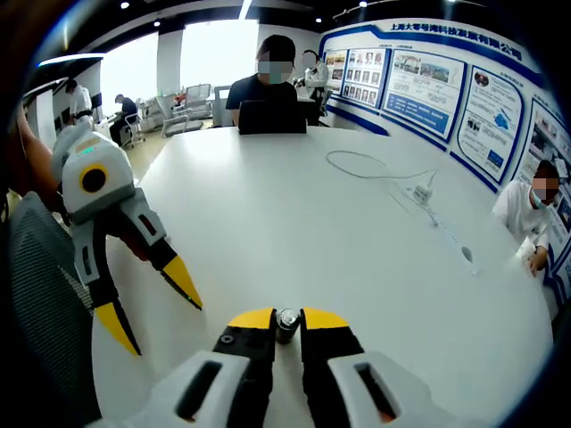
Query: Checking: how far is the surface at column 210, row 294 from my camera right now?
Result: 0.16 m
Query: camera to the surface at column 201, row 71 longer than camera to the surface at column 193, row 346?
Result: Yes
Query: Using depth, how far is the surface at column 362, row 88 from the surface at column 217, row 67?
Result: 3.01 m
